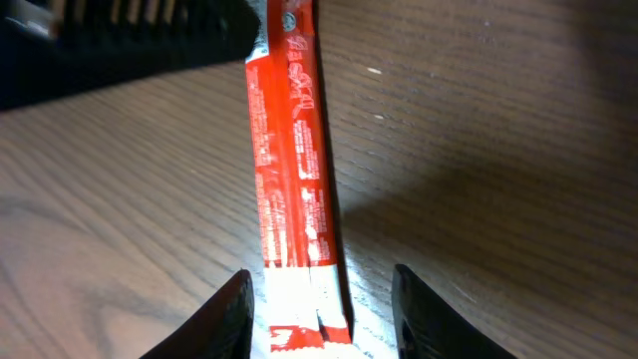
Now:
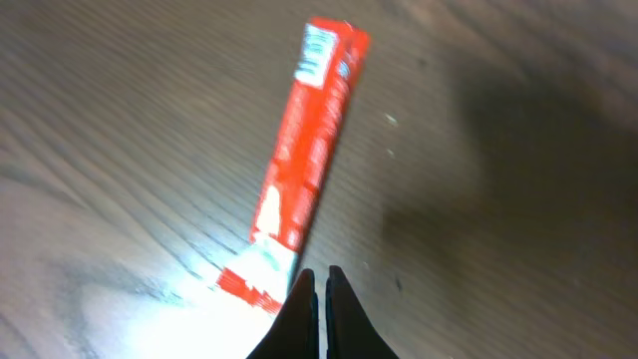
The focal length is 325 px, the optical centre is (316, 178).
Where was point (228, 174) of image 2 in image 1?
[201, 178]
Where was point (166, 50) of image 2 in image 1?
hidden
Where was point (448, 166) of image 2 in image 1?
[466, 120]
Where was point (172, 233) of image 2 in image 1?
[162, 250]
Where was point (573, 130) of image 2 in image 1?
out of view
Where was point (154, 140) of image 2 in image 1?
[129, 153]
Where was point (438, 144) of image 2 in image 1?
[447, 90]
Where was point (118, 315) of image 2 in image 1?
[132, 336]
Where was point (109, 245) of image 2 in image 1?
[113, 268]
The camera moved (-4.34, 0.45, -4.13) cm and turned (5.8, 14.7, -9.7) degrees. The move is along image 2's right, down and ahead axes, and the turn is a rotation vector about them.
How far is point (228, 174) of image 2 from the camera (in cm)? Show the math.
In image 1: (201, 178)
Lens distortion: small
With the camera's turn undone = (201, 178) rotated by (-5.8, -14.7, 9.7) degrees = (94, 183)
Parallax in x = 94 - 228 = -134 px
Pixels from centre = 94 - 316 = -222 px
Depth = (focal length * move right - pixels from centre * move ahead) / parallax = (325 * (-4.34) - (-222) * (-4.13)) / (-134) = (-1410.5 - 916.86) / (-134) = -2327.36 / (-134) = 17.4 cm
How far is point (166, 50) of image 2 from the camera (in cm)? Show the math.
In image 1: hidden, so can't triangulate
Depth by eye ~ 18.6 cm
